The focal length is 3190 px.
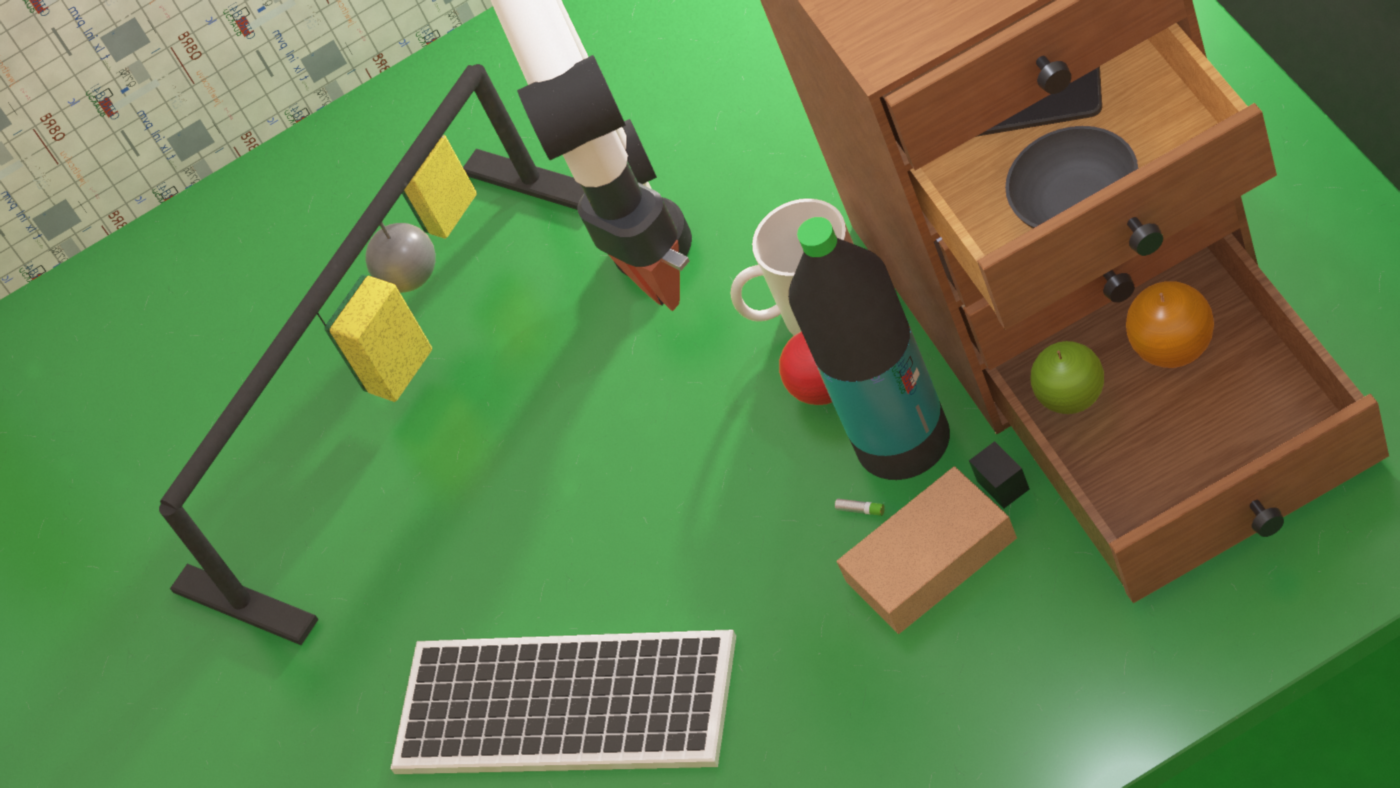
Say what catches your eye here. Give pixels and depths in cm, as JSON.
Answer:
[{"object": "block", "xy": [999, 475], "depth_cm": 278.4}, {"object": "keyboard", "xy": [566, 703], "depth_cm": 279.9}]

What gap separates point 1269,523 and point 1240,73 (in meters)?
0.547

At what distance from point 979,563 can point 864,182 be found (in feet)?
1.137

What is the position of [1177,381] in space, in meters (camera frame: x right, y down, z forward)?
(0.422, -0.011, 2.816)

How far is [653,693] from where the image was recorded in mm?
2782

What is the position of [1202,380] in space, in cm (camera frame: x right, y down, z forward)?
(44.3, -1.2, 280.9)

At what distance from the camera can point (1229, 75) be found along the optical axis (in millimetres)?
3013

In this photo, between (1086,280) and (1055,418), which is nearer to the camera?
(1086,280)

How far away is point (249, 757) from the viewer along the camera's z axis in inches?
113.60

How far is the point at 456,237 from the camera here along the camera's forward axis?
3.179 m

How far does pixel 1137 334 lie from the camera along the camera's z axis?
2.790 metres

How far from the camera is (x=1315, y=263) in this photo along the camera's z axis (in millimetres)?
2860

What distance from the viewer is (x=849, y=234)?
9.571ft

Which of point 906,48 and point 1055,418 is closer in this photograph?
point 906,48

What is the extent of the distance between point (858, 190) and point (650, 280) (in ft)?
0.944

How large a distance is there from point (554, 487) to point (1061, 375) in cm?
49.6

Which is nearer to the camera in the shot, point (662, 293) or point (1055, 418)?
point (662, 293)

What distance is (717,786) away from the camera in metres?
2.726
